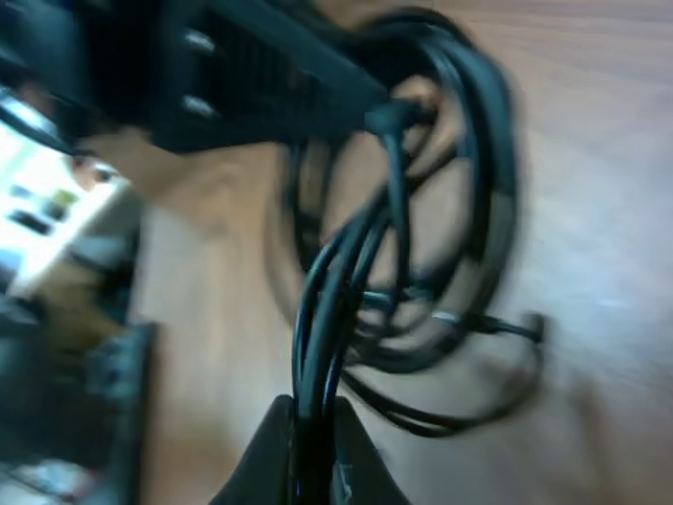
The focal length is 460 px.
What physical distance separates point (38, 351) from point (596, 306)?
40.0 centimetres

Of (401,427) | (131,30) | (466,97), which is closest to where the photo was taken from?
(466,97)

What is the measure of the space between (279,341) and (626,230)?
239mm

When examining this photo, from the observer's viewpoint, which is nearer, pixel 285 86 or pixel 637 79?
pixel 285 86

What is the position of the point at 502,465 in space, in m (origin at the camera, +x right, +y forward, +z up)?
(0.073, 0.202, -0.093)

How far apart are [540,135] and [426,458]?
21.0cm

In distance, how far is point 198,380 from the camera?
0.400 meters

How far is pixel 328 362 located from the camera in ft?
0.291

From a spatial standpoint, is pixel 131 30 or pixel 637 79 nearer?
pixel 131 30

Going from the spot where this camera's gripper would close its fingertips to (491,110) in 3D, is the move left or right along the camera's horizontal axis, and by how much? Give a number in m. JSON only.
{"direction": "right", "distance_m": 0.043}

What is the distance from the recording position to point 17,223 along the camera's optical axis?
2235mm

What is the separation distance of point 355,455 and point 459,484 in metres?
0.169

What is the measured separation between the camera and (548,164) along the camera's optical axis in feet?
0.919

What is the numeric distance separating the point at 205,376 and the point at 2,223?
2.448 m

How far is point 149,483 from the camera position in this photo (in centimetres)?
36.3

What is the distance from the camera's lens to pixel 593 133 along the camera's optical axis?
271mm

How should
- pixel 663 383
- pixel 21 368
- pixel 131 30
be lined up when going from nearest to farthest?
pixel 131 30 → pixel 663 383 → pixel 21 368

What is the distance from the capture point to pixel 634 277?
0.692ft

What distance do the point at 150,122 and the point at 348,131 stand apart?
0.069 meters

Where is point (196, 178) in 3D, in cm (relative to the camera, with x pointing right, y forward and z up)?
(-23.3, 74.8, 12.3)

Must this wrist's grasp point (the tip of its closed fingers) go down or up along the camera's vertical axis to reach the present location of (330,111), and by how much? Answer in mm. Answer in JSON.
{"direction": "up", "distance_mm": 78}

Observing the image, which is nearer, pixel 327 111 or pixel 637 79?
pixel 327 111

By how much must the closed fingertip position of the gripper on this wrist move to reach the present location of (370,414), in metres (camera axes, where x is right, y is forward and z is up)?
(0.024, 0.167, -0.058)

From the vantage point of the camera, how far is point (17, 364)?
0.335m

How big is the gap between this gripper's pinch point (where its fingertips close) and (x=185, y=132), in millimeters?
107

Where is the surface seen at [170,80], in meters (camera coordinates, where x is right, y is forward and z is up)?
(-0.054, 0.144, 0.056)

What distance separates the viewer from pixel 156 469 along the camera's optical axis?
369mm
